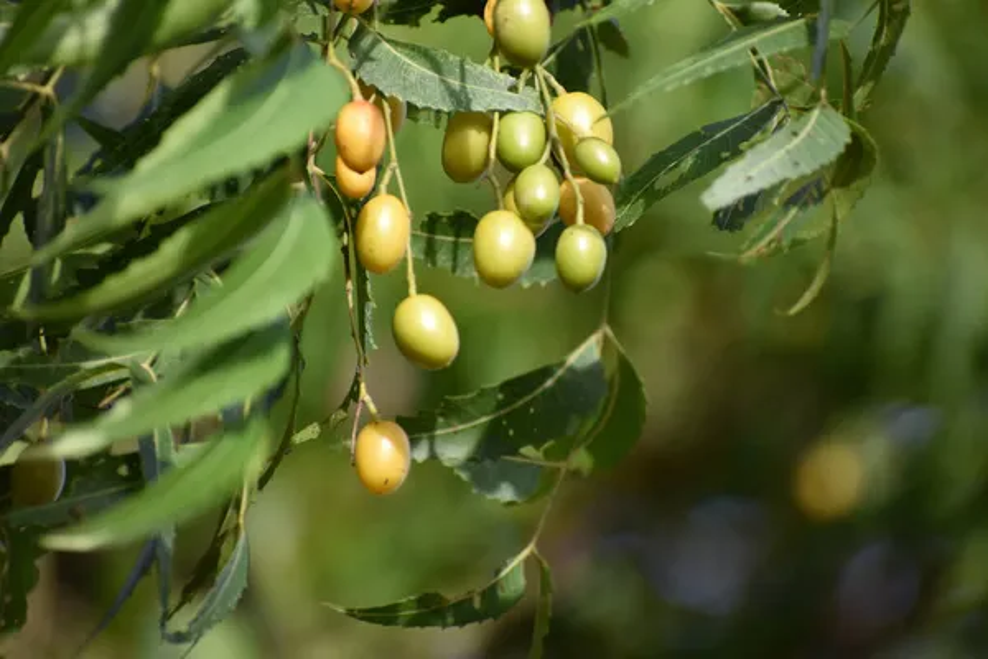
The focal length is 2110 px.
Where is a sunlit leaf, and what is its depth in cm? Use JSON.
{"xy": [173, 257], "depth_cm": 36.1}
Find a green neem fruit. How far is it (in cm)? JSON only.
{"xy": [503, 249], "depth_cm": 45.6}
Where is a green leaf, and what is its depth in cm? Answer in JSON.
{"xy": [219, 140], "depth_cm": 36.0}
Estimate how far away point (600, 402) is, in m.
0.519
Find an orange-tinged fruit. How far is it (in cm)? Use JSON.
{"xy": [382, 233], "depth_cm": 44.4}
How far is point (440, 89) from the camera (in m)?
0.447
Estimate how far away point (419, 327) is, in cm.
46.9
